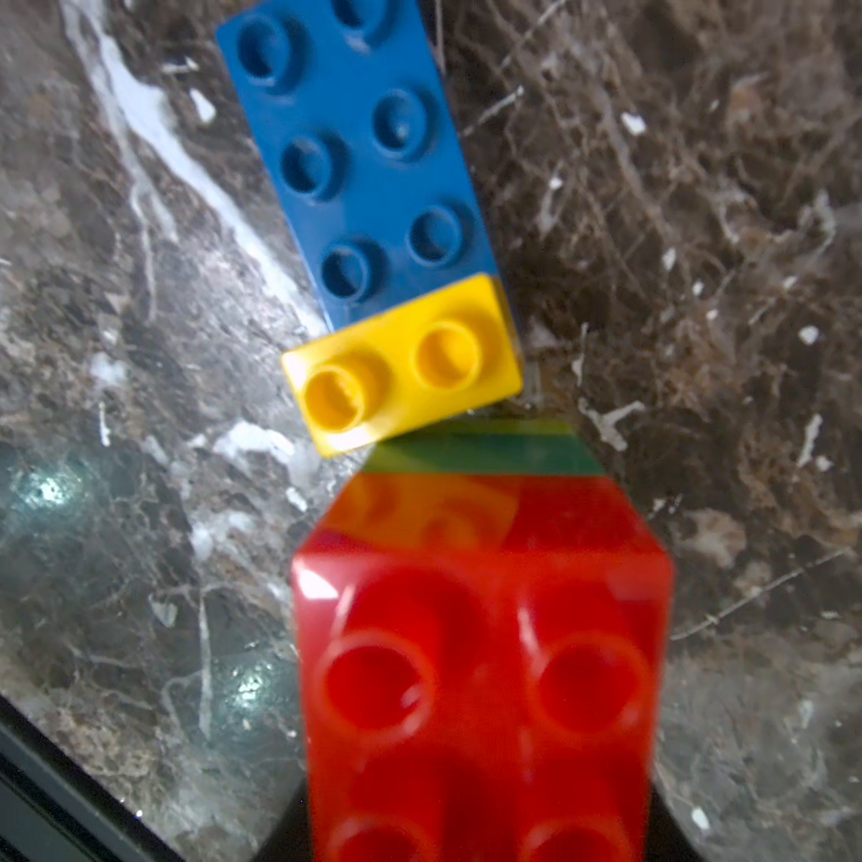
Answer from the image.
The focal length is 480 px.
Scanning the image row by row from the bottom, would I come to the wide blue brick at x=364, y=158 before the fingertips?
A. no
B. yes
A
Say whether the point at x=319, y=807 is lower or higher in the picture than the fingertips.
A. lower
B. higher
A
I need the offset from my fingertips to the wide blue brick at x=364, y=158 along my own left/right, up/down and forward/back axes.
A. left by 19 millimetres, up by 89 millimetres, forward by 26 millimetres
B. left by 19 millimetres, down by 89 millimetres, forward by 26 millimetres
A
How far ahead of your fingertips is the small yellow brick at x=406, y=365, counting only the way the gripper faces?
8 millimetres
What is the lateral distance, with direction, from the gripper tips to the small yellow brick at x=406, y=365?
Left by 11 millimetres
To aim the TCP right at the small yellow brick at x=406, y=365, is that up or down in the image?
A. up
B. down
A
